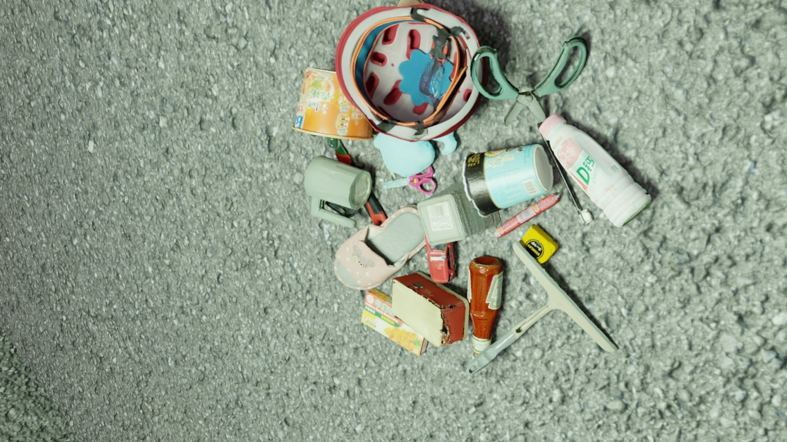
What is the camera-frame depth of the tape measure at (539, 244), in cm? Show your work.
Opposite edges: (527, 231), (552, 256)
True span across the line of sight ≈ 5.9 cm
Span in the image = √((552 − 527)² + (256 − 231)²) = 35 px
Focal length ≈ 640 px
Depth = focal length × true span / span in the image = 640 × 5.9 / 35 = 107.9 cm
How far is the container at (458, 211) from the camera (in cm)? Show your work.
Opposite edges: (428, 243), (497, 211)
True span across the line of sight ≈ 13.0 cm
Span in the image = √((497 − 428)² + (243 − 211)²) = 76 px
Depth = focal length × true span / span in the image = 640 × 13.0 / 76 = 109.5 cm
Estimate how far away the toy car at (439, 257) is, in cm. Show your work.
Opposite edges: (424, 236), (449, 281)
True span across the line of sight ≈ 9.5 cm
Span in the image = √((449 − 424)² + (281 − 236)²) = 51 px
Depth = focal length × true span / span in the image = 640 × 9.5 / 51 = 119.2 cm
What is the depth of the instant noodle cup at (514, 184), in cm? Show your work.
Opposite edges: (464, 187), (553, 171)
True span across the line of sight ≈ 14.5 cm
Span in the image = √((553 − 464)² + (187 − 171)²) = 90 px
Depth = focal length × true span / span in the image = 640 × 14.5 / 90 = 103.1 cm
